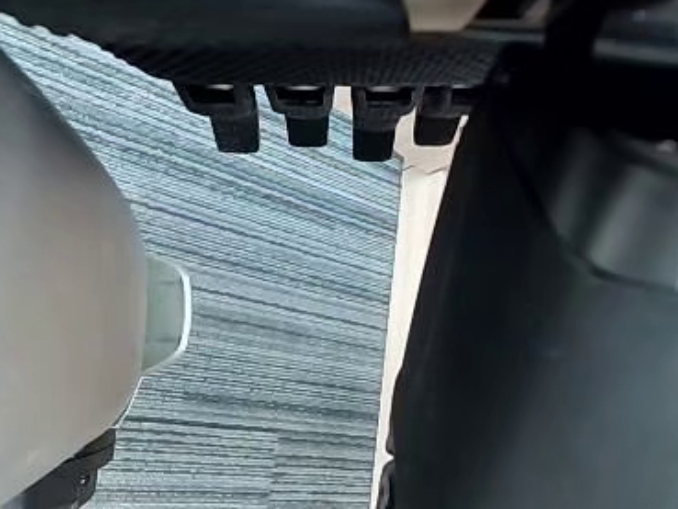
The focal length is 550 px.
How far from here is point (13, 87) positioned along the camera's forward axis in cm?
7.6

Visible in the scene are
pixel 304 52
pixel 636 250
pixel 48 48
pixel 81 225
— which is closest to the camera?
pixel 636 250

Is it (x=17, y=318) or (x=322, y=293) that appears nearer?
(x=17, y=318)

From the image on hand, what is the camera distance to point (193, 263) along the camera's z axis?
1.723ft

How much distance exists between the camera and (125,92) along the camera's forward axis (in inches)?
20.18

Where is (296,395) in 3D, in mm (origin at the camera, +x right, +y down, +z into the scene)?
(-43, 144, 565)

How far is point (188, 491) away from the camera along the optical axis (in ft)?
1.62

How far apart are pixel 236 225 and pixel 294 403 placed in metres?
0.19

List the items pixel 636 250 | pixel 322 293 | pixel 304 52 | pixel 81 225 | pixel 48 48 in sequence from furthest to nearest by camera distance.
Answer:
pixel 322 293 > pixel 48 48 > pixel 81 225 > pixel 304 52 > pixel 636 250

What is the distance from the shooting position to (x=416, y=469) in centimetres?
6.1

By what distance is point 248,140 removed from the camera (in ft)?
0.49

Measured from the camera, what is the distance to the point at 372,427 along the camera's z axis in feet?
2.01

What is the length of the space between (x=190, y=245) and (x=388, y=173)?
0.27 metres

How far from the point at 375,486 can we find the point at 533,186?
618 mm

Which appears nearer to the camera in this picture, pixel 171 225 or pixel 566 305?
pixel 566 305

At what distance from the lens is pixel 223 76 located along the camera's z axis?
0.08 m

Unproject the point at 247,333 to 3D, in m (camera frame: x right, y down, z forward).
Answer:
(-0.090, 0.077, 0.545)

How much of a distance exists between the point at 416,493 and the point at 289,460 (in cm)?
52.5

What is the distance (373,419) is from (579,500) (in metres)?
0.59

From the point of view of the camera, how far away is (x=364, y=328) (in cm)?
62.6

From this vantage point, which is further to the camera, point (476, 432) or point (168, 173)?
point (168, 173)

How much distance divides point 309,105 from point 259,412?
18.37 inches

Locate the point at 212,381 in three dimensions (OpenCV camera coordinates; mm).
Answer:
(-118, 118, 519)
